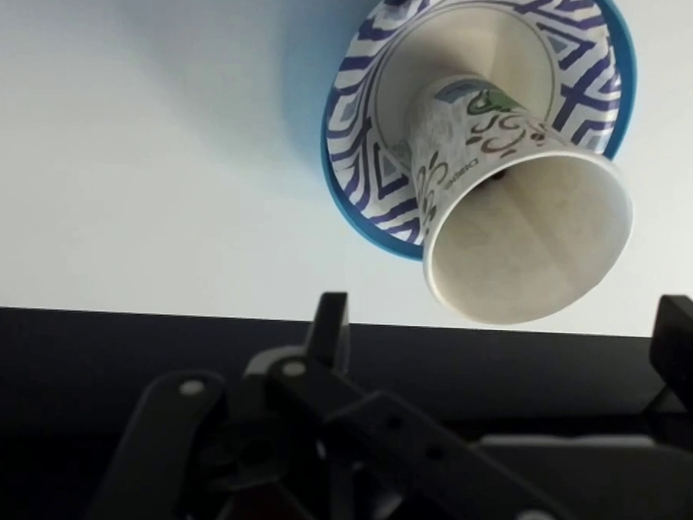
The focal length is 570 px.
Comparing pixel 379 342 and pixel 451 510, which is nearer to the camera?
pixel 451 510

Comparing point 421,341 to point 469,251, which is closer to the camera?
point 469,251

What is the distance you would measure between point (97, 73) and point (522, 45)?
221mm

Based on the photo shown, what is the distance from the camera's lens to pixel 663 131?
1.295 feet

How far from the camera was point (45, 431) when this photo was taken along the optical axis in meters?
0.801

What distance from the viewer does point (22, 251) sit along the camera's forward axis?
36.6 centimetres

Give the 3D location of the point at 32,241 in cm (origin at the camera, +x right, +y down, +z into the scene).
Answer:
(-19.0, -1.2, 36.3)

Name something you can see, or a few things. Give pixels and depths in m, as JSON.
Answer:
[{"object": "plate", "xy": [356, 132], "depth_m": 0.282}]

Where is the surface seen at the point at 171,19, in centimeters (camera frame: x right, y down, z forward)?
(-8.9, -12.3, 29.7)

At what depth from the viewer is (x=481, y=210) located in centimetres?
29.3

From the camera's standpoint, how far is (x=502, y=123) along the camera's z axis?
22.9 cm

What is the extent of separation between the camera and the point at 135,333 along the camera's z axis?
2.335 ft

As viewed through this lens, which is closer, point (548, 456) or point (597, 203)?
point (548, 456)

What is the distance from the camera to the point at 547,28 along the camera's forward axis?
0.266m

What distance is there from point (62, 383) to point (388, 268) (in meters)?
0.525

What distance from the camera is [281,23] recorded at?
30.6cm

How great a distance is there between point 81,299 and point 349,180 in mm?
224

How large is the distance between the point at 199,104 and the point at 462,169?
17.5 cm
